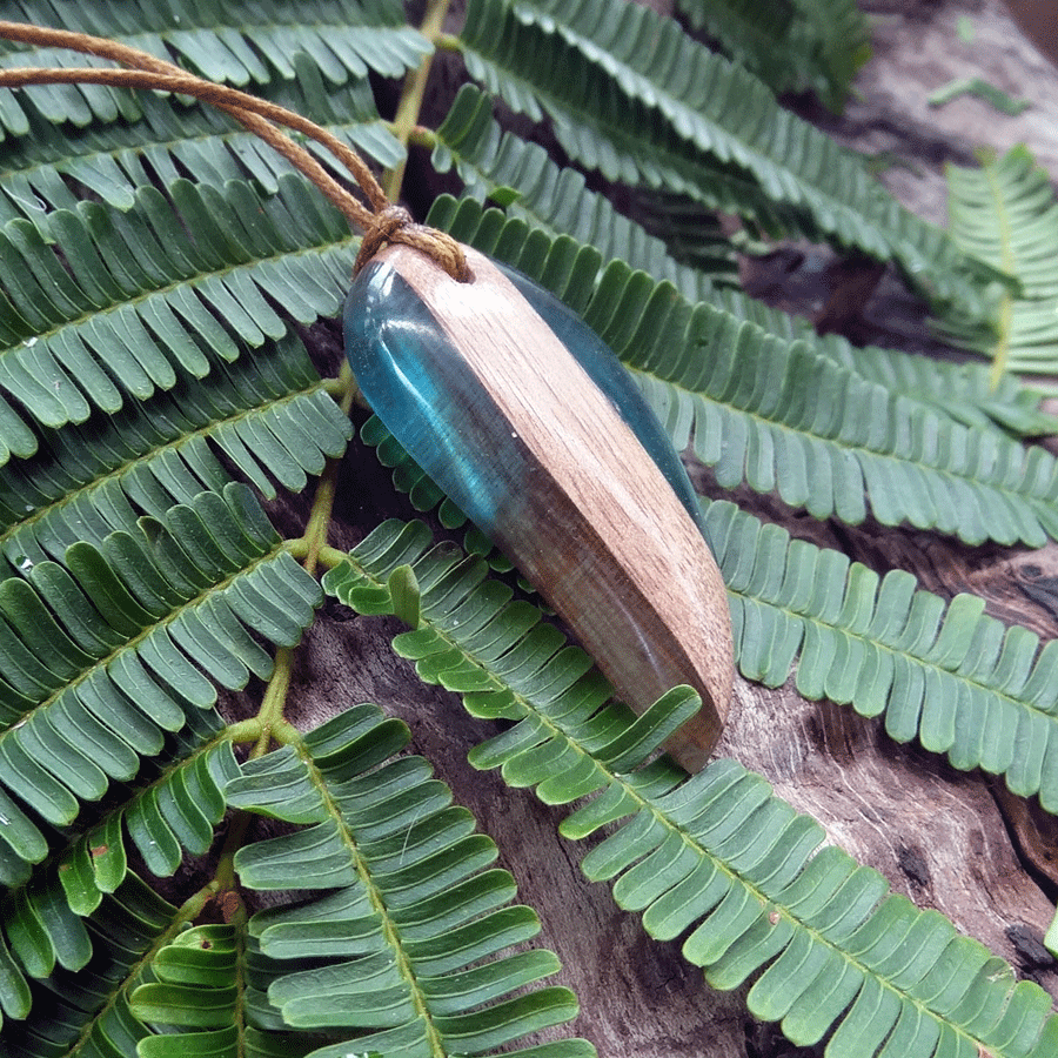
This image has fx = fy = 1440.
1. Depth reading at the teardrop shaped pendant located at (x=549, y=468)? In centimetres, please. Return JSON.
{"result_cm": 10.1}
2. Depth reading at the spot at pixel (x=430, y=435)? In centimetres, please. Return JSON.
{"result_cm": 10.3}
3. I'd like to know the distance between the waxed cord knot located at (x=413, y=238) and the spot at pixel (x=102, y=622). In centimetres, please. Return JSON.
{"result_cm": 3.7}
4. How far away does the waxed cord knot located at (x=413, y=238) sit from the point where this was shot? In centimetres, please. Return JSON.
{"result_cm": 10.8}
